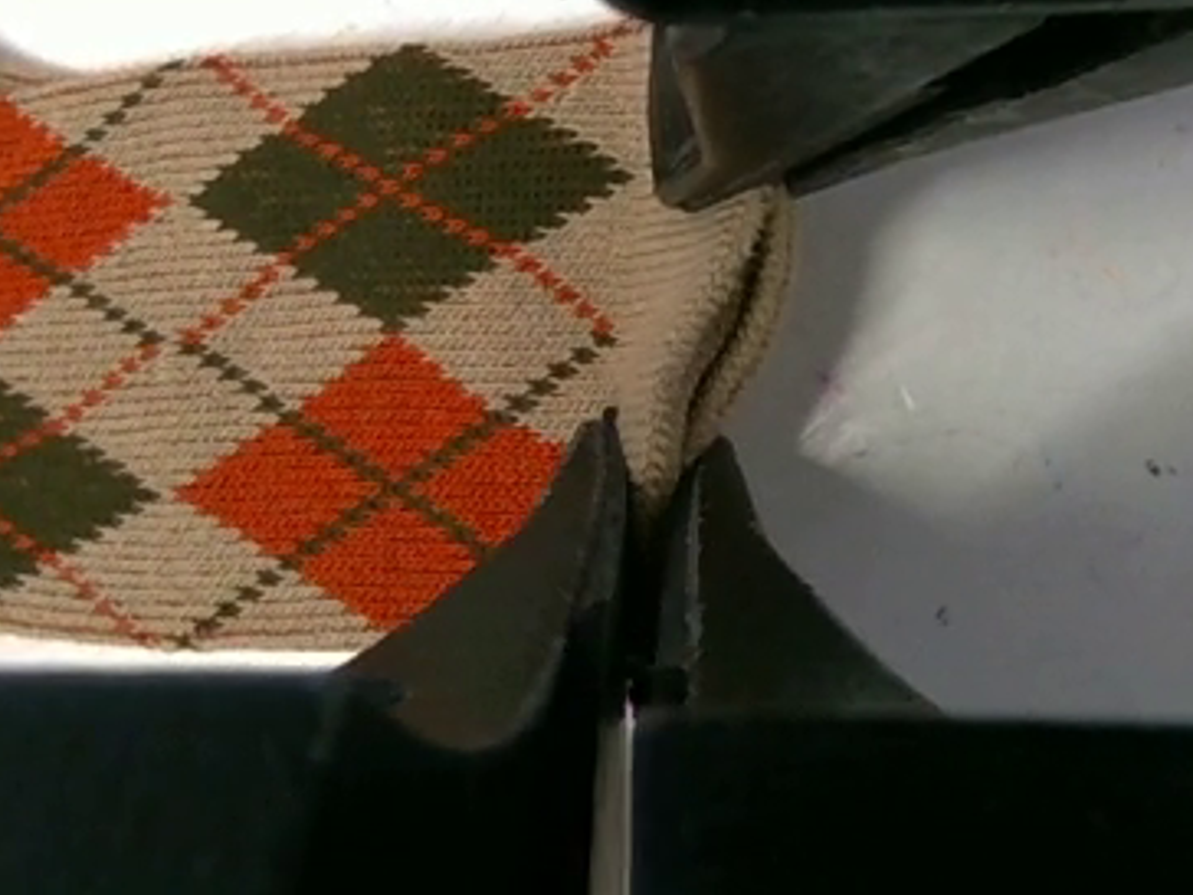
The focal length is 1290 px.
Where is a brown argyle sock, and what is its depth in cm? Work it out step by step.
Location: (195, 349)
Opposite edges: (231, 57), (231, 644)
Size in pixels = 644 - 57 = 587 px
Actual size ≈ 7.6 cm
Distance from the camera = focal length * actual size / size in pixels = 1290 * 7.6 / 587 = 16.7 cm
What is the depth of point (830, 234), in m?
0.16
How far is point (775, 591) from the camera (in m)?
0.10
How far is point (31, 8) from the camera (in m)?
0.19
